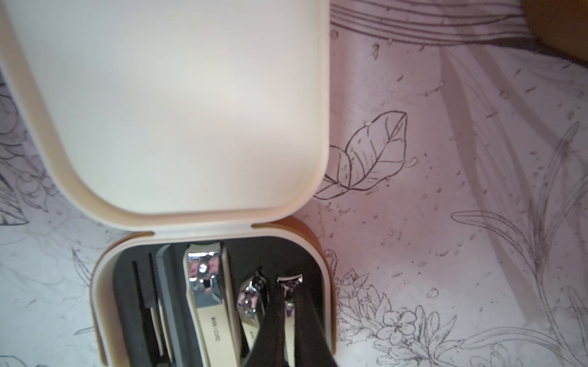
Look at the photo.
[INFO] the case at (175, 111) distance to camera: 7.4 centimeters
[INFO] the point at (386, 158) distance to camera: 10.3 centimeters
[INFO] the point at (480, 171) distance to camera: 10.5 centimeters
